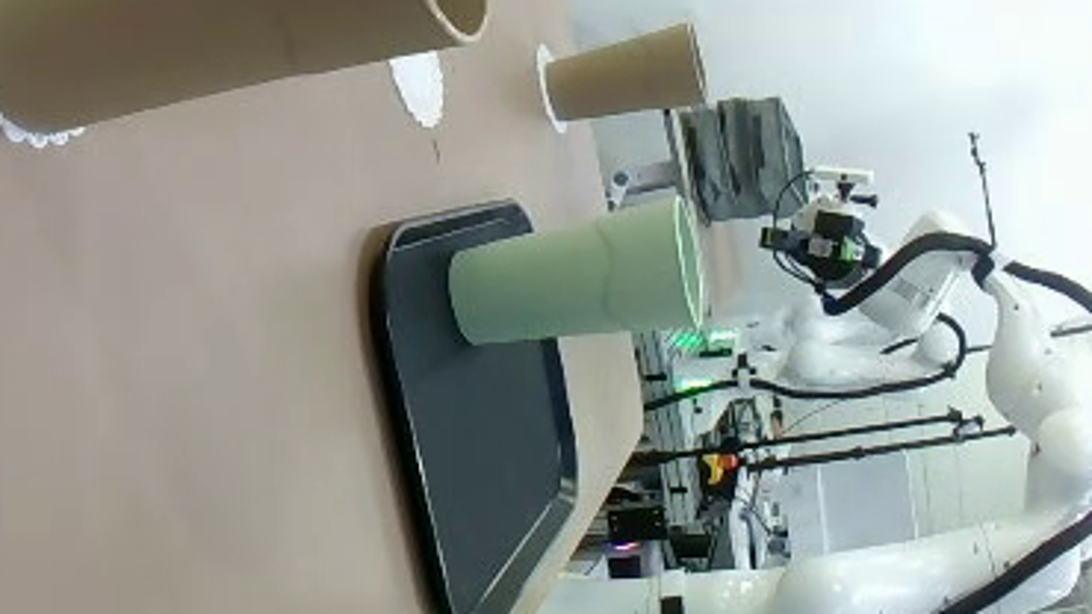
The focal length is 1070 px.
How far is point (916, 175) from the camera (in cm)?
353.4
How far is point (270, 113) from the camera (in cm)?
51.0
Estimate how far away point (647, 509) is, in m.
2.90
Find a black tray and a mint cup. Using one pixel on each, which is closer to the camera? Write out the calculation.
Black tray: at (479, 414), depth ≈ 73.0 cm
Mint cup: at (624, 273), depth ≈ 65.4 cm
Comparison: 65.4 < 73.0
Closer to the camera: mint cup
